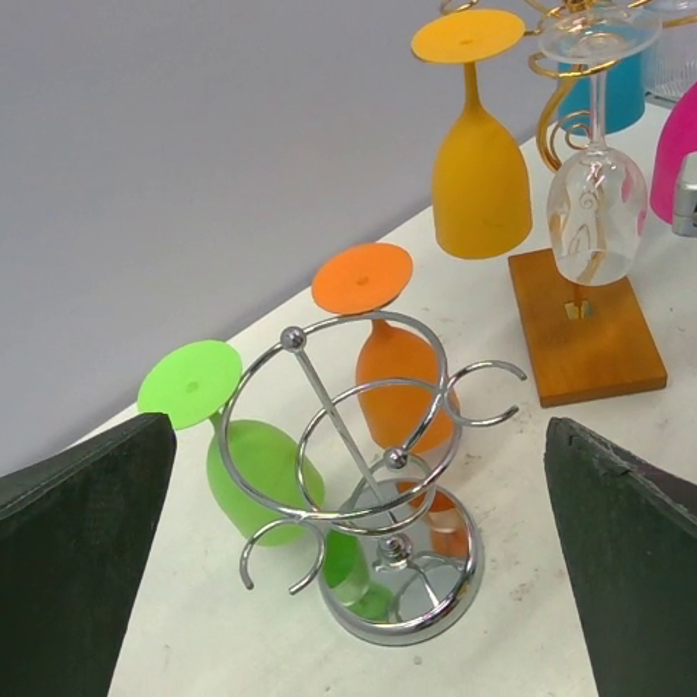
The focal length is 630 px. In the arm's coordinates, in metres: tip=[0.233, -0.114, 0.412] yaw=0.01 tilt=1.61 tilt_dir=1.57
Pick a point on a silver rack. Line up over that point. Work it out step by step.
Silver rack: pixel (426, 574)
Spot straight below the gripper: below the picture
Offset right in the picture ~ -0.049 m
Offset up in the picture ~ 0.131 m
Picture right, in the arm's axes = (cos(yaw), sin(yaw)) = (cos(0.01), sin(0.01)) = (1.000, 0.010)
Picture up, in the arm's axes = (-sin(yaw), cos(yaw)) = (-0.010, 1.000)
Move = offset right * picture right + offset up * picture up = -0.049 * (1.000, 0.010) + 0.131 * (-0.010, 1.000) = (-0.050, 0.131) m
Goal = tip + move = (0.233, -0.114) + (-0.050, 0.131) = (0.183, 0.017) m
Length of the move = sqrt((-0.050)**2 + 0.131**2) = 0.140 m
Lined up before the move (within 0.02 m)? 0.140 >= 0.02, so no
